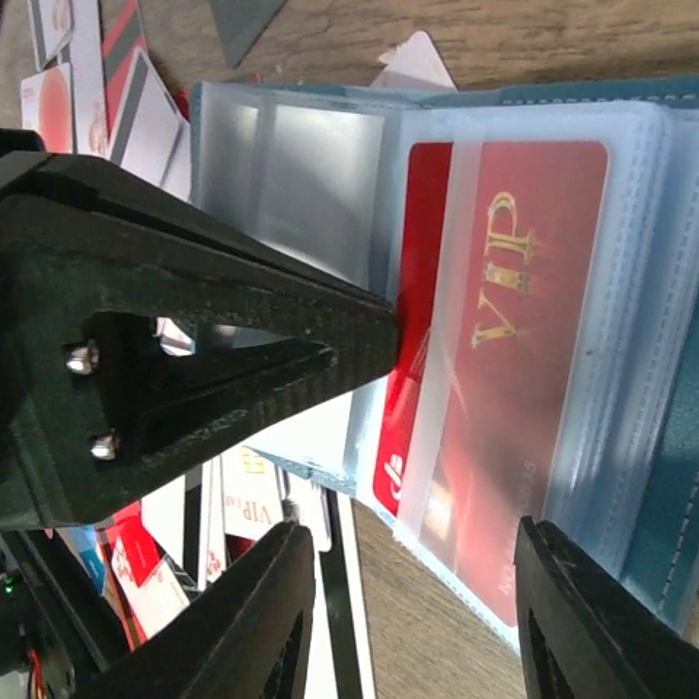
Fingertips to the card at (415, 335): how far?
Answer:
1.8 in.
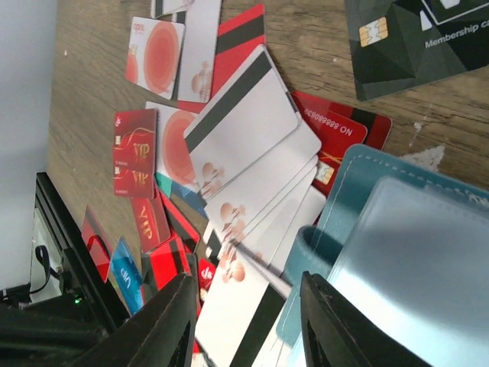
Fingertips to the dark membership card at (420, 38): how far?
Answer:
4.4 in.
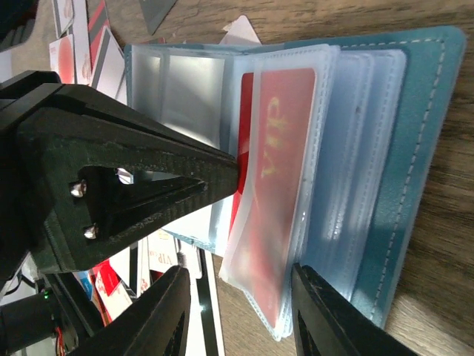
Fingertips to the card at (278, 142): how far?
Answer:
1.9 in.
